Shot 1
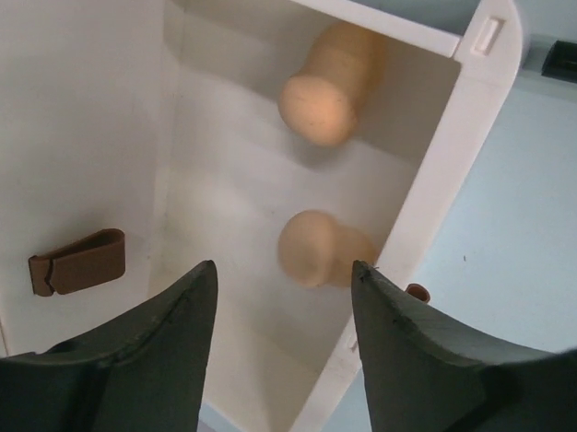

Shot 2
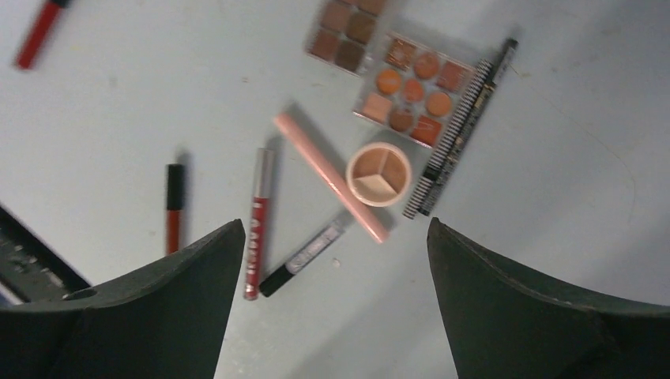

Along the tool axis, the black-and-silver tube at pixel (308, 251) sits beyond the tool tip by 6cm.
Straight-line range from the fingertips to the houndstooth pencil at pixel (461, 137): 15cm.
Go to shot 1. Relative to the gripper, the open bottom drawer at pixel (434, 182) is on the right.
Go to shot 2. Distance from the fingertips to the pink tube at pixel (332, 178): 12cm.
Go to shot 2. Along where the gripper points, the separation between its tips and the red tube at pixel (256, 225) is 7cm.
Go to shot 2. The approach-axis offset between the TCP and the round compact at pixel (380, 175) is 9cm.
